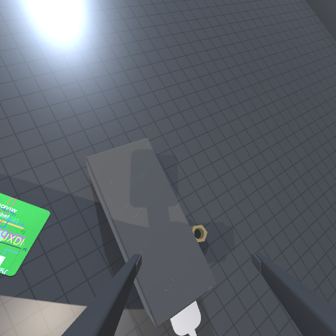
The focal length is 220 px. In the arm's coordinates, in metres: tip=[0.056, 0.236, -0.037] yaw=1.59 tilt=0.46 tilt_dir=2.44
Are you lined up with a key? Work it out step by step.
Key: pixel (187, 320)
Going straight down, the gripper lands at: (181, 255)
Gap right in the image ≈ 0.020 m
Gap up in the image ≈ -0.057 m
Image right, in the arm's axes = (cos(yaw), sin(yaw)) = (cos(1.59), sin(1.59)) = (-0.019, 1.000)
Image up, in the arm's axes = (-sin(yaw), cos(yaw)) = (-1.000, -0.019)
Move = gap right × image right + gap up × image up = 0.020 × (-0.019, 1.000) + (-0.057) × (-1.000, -0.019) = (0.057, 0.021) m
Goal = tip + move = (0.056, 0.236) + (0.057, 0.021) = (0.113, 0.257) m
Length of the move = √(0.057² + 0.021²) = 0.061 m
Lined up (within 0.02 m)? 0.061 ≥ 0.02, so no
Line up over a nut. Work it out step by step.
Nut: pixel (202, 232)
Going straight down, the gripper lands at: (181, 255)
Gap right in the image ≈ 0.038 m
Gap up in the image ≈ 0.019 m
Image right, in the arm's axes = (cos(yaw), sin(yaw)) = (cos(1.59), sin(1.59)) = (-0.019, 1.000)
Image up, in the arm's axes = (-sin(yaw), cos(yaw)) = (-1.000, -0.019)
Move = gap right × image right + gap up × image up = 0.038 × (-0.019, 1.000) + 0.019 × (-1.000, -0.019) = (-0.020, 0.038) m
Goal = tip + move = (0.056, 0.236) + (-0.020, 0.038) = (0.036, 0.274) m
Length of the move = √((-0.020)² + 0.038²) = 0.043 m
Lined up already (within 0.02 m)? 0.043 ≥ 0.02, so no
